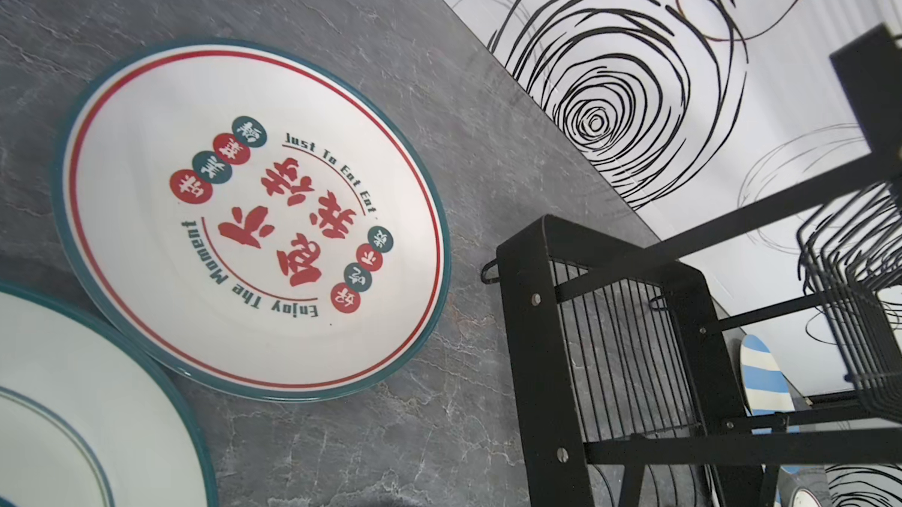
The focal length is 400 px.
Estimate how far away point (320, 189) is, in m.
0.261
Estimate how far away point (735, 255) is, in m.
0.619
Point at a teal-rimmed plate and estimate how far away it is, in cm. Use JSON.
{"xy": [59, 494], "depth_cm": 15.1}
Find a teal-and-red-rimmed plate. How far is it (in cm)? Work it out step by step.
Location: (251, 217)
Edges: (180, 372), (325, 71)
Size in pixels = √((325 - 180)² + (372 - 71)²) = 334 px
Physical size ≈ 19.6 cm
Distance from the camera = focal length · physical size / size in pixels = 400 · 19.6 / 334 = 23.5 cm
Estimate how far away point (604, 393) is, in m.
0.389
